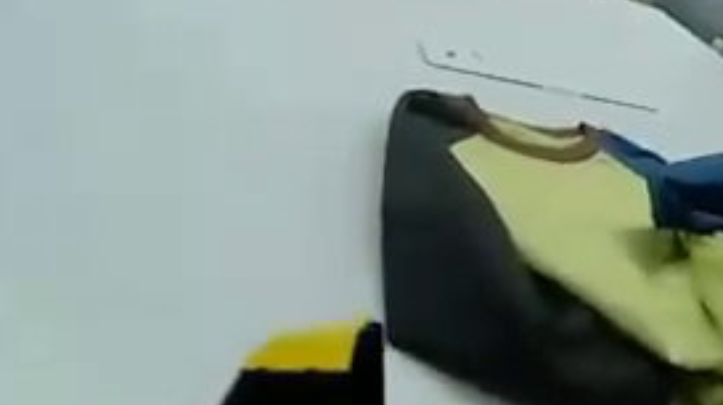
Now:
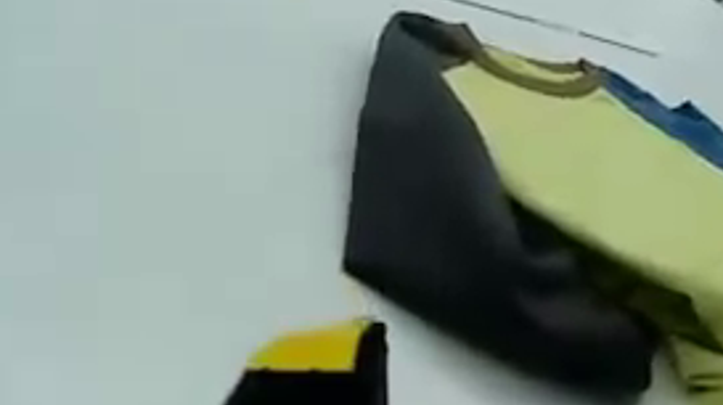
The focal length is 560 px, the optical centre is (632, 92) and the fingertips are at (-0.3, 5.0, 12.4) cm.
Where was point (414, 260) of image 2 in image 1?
[444, 326]
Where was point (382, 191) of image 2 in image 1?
[404, 262]
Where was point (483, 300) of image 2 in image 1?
[512, 358]
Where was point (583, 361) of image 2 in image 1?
out of view
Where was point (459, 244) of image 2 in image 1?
[481, 308]
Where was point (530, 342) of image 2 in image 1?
[558, 393]
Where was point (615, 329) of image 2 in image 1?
[634, 377]
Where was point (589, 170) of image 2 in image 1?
[596, 231]
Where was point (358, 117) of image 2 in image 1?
[379, 195]
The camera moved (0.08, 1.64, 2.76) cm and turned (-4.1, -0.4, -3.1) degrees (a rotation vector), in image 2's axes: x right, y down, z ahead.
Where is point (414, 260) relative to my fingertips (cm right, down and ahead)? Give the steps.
Same point in image 1: (444, 326)
Lens distortion: too large to triangulate
Depth ≈ 19.9 cm
Right of the camera ≈ -8.5 cm
Down from the camera ≈ 6.5 cm
Offset = (right, down, depth) - fingertips = (-8.5, 6.5, 19.9) - (-0.3, 5.0, 12.4) = (-8.2, 1.5, 7.5) cm
Would the fingertips close on that exact spot? no
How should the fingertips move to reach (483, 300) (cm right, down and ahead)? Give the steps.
Same point in image 1: (512, 358)
Lens distortion: too large to triangulate
Depth ≈ 19.2 cm
Right of the camera ≈ -5.5 cm
Down from the camera ≈ 7.7 cm
Offset = (right, down, depth) - fingertips = (-5.5, 7.7, 19.2) - (-0.3, 5.0, 12.4) = (-5.2, 2.7, 6.8) cm
Would the fingertips close on that exact spot? no
